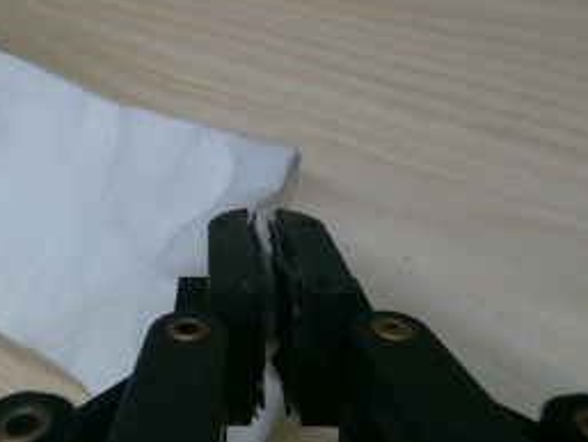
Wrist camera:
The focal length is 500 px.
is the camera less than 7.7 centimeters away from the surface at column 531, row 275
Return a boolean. False
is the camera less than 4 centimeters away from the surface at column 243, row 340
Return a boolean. False
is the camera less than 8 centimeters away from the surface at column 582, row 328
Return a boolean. False
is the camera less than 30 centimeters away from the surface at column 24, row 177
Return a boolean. True
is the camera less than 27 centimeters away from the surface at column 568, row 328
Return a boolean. True
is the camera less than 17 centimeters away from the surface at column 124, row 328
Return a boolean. True
